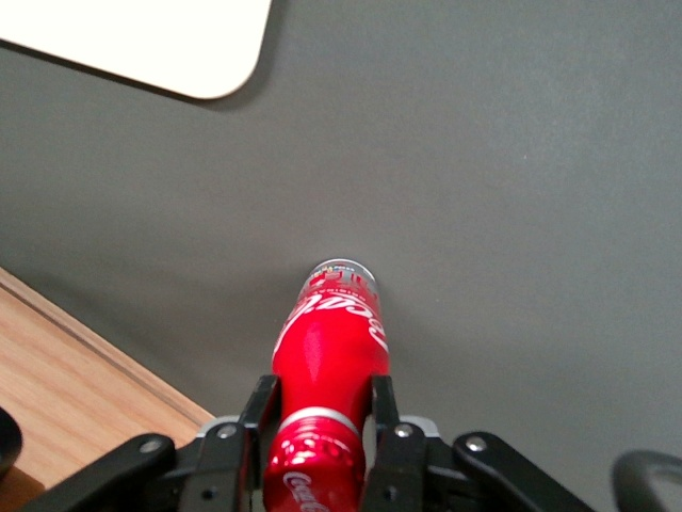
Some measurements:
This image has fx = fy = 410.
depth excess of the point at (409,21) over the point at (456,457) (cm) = 15.4
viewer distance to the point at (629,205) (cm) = 27.9
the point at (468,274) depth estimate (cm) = 28.8
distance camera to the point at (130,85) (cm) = 26.2
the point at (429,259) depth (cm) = 28.6
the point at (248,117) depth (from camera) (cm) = 26.6
